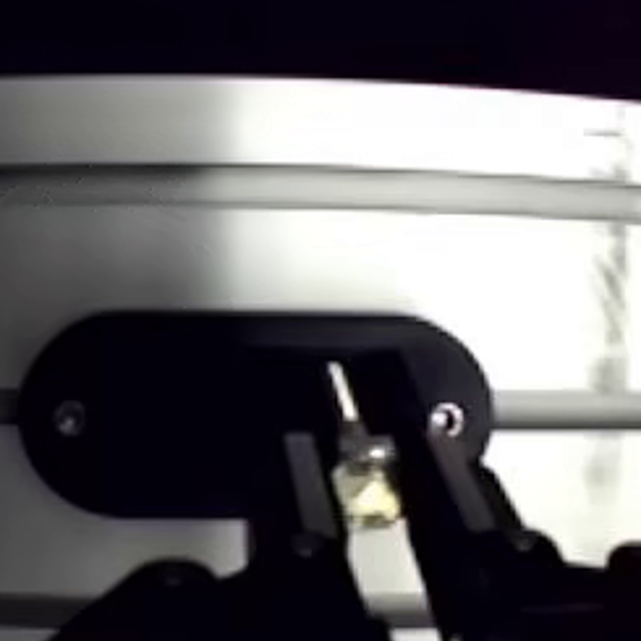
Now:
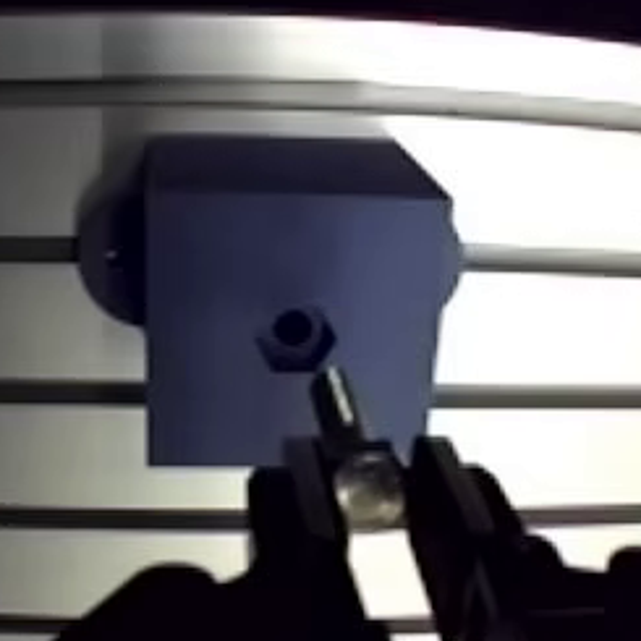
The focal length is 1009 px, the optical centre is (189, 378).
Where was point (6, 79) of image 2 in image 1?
out of view
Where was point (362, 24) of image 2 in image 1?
out of view
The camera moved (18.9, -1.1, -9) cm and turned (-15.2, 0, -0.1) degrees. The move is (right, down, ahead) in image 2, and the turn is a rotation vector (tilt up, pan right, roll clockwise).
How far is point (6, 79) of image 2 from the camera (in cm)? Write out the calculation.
Same point in image 1: out of view, so can't triangulate
Depth by eye: about 29.1 cm
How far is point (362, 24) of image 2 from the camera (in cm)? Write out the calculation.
Same point in image 1: out of view, so can't triangulate
Depth by eye: about 28.2 cm
